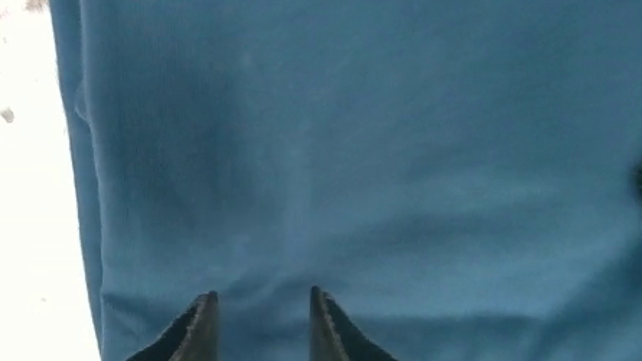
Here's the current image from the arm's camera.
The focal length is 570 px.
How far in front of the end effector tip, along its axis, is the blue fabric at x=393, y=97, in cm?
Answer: about 4.0 centimeters
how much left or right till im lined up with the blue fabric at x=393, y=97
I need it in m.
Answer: 0.034 meters to the right
